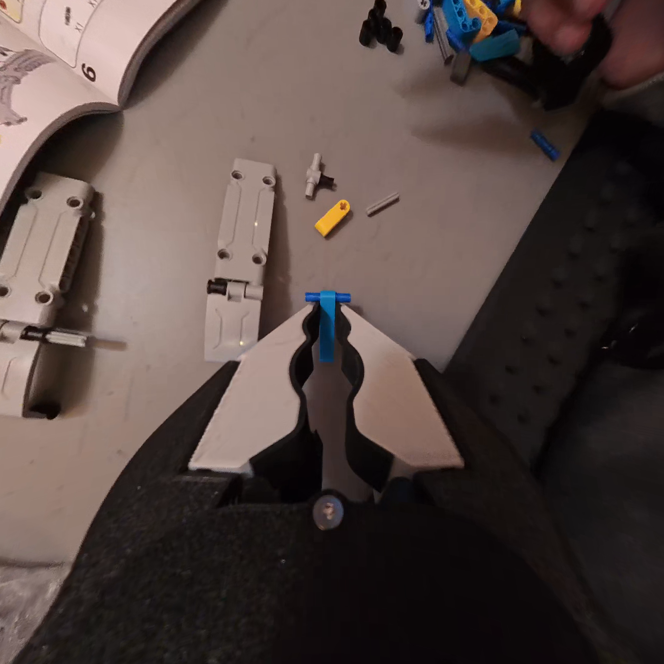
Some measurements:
Compare the point at (183, 356) with the table at (413, 273): which one is closer to the camera?
The point at (183, 356).
What's the range from the camera to the point at (99, 476)?
About 147 millimetres.
Quick one: depth of the point at (371, 289)?
About 174 millimetres.
Given the point at (284, 527) and the point at (397, 62), return the one farther from the camera.
The point at (397, 62).
Work out how far the point at (438, 332) is from the camera's viewpoint.
About 183 millimetres.
Report the depth value at the point at (48, 158).
About 141 millimetres.
Calculate the distance from the table at (413, 273) to the point at (99, 476).
About 211 millimetres.
